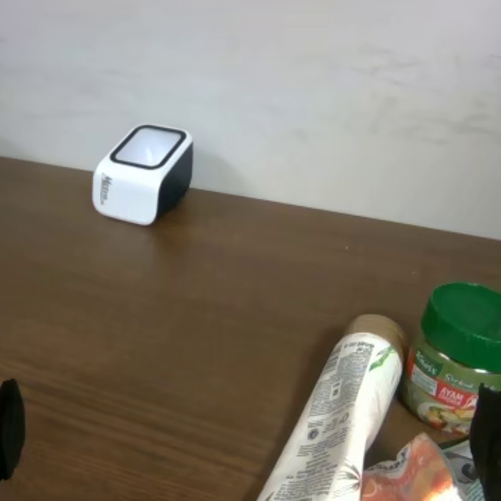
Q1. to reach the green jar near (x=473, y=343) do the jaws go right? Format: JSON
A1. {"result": true}

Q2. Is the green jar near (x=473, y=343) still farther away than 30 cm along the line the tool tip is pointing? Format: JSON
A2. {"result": false}

